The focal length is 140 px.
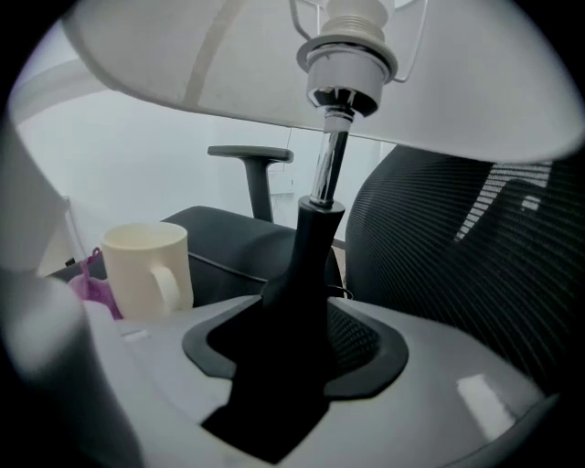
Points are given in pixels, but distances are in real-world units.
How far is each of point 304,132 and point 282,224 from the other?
820 millimetres

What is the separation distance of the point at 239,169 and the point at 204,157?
0.855 ft

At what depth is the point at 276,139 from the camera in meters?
1.015

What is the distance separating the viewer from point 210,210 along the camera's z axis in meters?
0.349

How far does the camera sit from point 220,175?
2.787 feet

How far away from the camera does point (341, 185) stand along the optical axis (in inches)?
40.06

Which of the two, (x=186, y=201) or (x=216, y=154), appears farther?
(x=186, y=201)

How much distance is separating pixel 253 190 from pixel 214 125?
0.832 metres

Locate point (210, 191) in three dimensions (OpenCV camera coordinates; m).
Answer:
(-0.578, -0.273, 0.839)

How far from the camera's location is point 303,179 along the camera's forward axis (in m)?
1.144

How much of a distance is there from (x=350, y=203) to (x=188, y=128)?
1.260m

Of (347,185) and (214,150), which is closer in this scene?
(214,150)

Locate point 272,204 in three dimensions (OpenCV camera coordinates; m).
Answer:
(-0.191, -0.231, 1.155)

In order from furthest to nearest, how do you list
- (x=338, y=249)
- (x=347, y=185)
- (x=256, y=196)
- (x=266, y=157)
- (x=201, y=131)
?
1. (x=338, y=249)
2. (x=347, y=185)
3. (x=201, y=131)
4. (x=256, y=196)
5. (x=266, y=157)

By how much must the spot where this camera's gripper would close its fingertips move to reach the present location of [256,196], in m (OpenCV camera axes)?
(-0.095, -0.146, 0.242)

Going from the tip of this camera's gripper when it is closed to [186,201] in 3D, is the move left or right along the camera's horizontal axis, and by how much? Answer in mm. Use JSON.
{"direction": "left", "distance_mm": 693}

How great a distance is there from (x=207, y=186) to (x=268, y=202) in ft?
2.396

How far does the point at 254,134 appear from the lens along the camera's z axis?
90.0 cm

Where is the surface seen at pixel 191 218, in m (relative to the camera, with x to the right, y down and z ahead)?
(-0.273, -0.035, 0.313)

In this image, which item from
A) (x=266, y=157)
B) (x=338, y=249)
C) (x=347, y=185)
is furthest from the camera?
(x=338, y=249)

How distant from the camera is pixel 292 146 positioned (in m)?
1.069

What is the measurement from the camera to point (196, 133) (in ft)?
2.169

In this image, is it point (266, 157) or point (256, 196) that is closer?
point (266, 157)

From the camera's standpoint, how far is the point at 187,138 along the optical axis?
0.635 meters

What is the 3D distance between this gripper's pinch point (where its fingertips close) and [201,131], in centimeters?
108.9

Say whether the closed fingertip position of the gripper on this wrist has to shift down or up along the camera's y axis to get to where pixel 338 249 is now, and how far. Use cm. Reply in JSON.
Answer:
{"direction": "down", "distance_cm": 11.9}

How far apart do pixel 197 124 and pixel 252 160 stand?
31.56 inches
